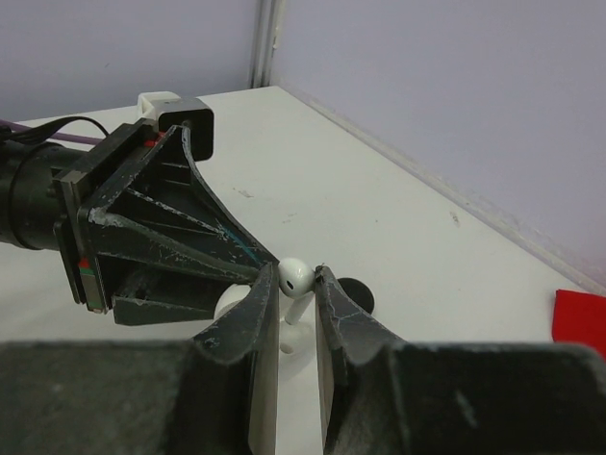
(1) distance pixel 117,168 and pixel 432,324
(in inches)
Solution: 12.6 inches.
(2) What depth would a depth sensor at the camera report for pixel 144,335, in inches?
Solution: 12.1 inches.
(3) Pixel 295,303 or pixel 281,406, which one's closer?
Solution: Pixel 295,303.
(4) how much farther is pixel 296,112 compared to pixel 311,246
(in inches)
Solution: 10.1 inches.
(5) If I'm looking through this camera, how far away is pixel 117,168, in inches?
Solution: 6.9 inches.
